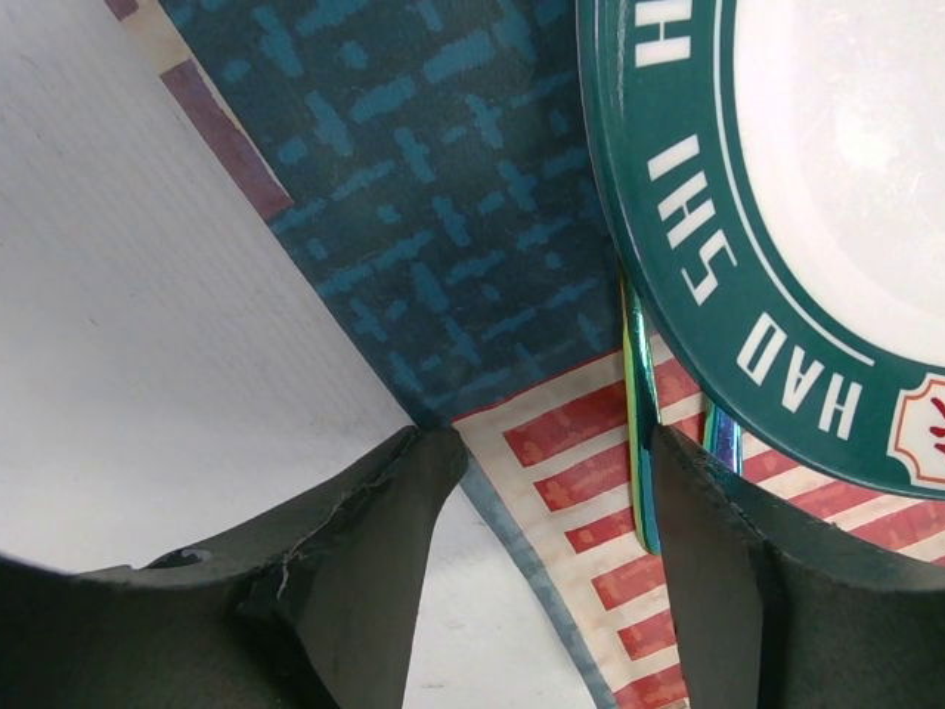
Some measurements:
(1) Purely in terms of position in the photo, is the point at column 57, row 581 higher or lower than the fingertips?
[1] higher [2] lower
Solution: 2
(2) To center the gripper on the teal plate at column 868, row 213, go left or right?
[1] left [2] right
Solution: 2
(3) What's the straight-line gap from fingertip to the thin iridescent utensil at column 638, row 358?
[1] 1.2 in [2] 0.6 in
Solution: 1
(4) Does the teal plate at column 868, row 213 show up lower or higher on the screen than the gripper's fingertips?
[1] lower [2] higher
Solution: 2
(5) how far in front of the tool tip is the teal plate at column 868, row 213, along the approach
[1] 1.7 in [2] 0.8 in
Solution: 2
